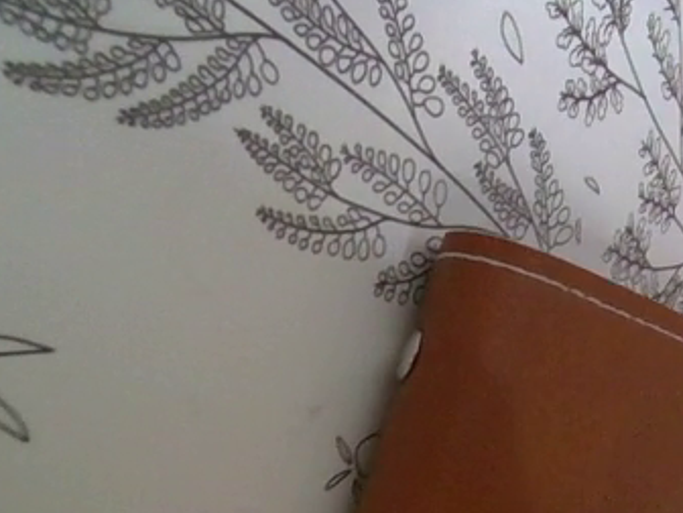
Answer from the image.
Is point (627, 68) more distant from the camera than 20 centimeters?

no

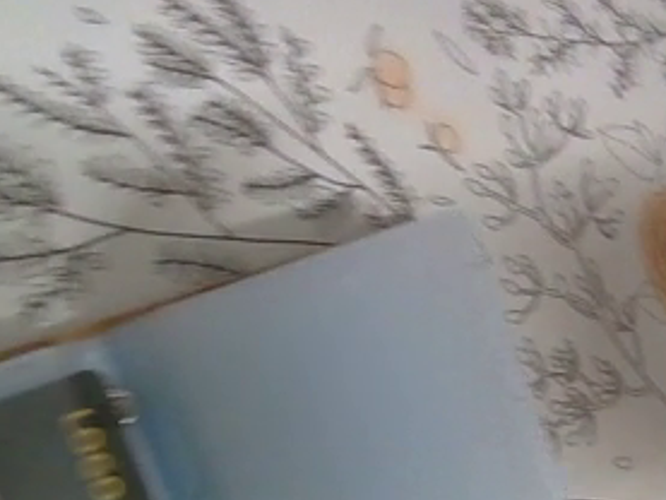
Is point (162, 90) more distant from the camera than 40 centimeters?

no

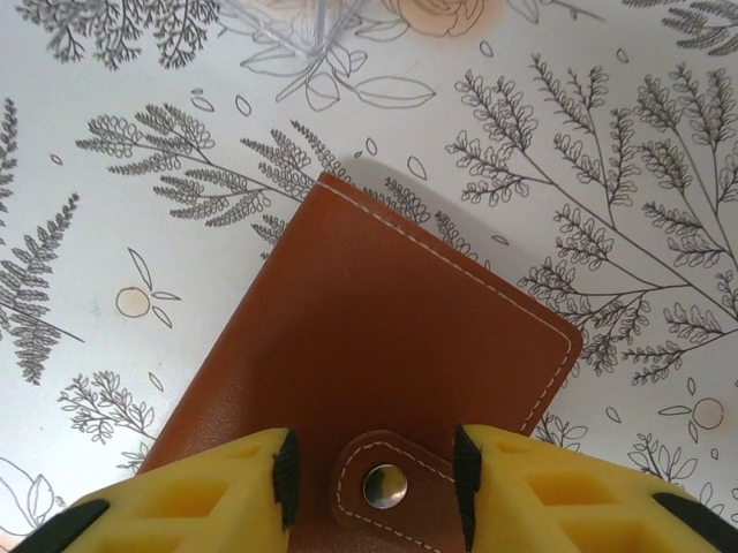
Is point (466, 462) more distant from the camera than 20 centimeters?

no

